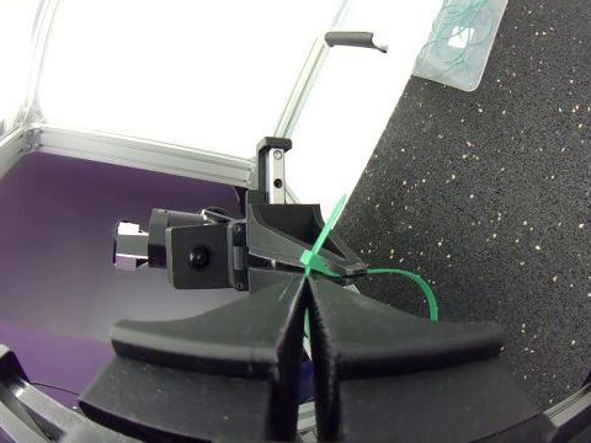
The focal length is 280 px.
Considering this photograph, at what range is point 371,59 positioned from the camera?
501mm

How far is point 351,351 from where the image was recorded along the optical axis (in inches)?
1.61

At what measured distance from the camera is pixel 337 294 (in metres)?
0.08

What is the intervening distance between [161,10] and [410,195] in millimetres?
695

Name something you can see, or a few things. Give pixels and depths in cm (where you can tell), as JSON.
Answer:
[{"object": "bin", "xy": [457, 44], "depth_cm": 30.7}, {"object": "tie", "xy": [313, 260]}]

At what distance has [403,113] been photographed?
0.41 m

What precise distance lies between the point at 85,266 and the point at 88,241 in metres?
0.19

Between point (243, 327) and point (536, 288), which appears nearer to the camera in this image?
point (243, 327)

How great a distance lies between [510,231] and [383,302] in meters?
0.22

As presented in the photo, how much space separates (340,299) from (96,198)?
206.9 centimetres

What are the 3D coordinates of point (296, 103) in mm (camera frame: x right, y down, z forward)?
(-1, -326, 729)

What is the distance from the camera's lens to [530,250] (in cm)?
22.6

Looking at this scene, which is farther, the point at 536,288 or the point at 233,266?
the point at 536,288

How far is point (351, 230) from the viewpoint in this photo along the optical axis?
1.624 feet

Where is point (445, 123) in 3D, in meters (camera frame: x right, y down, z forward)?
(0.211, -0.137, 0.338)

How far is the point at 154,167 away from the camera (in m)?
0.68

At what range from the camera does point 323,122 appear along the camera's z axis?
2.090 ft

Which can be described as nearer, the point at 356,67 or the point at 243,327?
the point at 243,327
